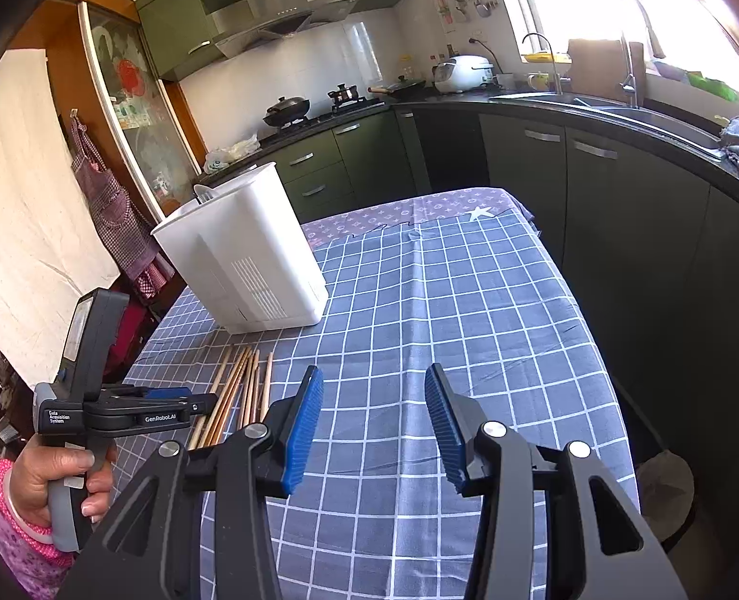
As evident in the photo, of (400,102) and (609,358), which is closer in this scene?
(609,358)

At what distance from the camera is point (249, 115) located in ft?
5.686

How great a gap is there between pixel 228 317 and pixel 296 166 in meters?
1.550

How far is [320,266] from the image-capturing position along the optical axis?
1.263ft

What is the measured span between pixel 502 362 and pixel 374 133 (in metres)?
1.740

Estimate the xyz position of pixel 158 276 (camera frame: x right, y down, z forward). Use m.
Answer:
(-1.029, -0.119, 1.181)

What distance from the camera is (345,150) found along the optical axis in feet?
5.313

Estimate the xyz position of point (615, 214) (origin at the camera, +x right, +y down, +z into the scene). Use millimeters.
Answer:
(565, -199, 488)

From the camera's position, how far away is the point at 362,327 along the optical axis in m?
0.275

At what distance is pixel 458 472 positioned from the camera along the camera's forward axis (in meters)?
0.071

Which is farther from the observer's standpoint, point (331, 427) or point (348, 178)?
point (348, 178)

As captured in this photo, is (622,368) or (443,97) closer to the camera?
(622,368)

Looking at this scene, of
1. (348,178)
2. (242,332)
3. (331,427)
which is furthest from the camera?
(348,178)

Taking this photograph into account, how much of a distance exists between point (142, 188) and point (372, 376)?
130.2cm

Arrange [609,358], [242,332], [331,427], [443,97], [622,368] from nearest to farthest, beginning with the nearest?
[331,427] → [242,332] → [622,368] → [609,358] → [443,97]

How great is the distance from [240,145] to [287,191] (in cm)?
49.8

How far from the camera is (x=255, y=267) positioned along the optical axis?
9.82 inches

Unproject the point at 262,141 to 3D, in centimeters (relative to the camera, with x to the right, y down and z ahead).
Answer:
(-74.9, -111.5, 178.3)

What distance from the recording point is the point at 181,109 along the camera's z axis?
4.687ft

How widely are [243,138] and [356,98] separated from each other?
2.834ft

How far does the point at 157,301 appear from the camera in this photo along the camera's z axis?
129.4 cm

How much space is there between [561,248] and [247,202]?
878mm

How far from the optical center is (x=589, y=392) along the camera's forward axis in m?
0.157
